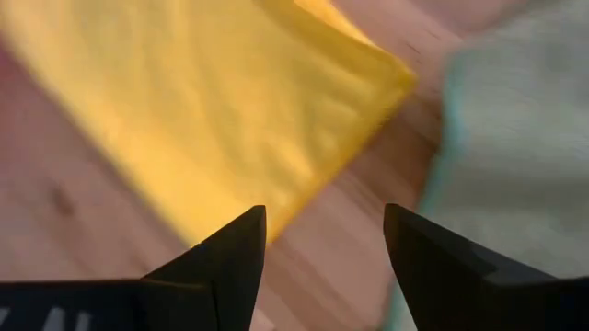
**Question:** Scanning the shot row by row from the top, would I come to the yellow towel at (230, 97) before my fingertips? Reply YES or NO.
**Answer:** YES

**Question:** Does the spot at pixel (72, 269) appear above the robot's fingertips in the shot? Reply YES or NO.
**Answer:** NO

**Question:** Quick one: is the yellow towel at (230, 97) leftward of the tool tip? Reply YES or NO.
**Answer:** YES

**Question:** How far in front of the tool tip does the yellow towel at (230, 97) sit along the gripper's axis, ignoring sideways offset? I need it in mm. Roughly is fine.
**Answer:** 126

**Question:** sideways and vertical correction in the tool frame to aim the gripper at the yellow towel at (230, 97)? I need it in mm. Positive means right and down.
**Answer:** [-61, -27]

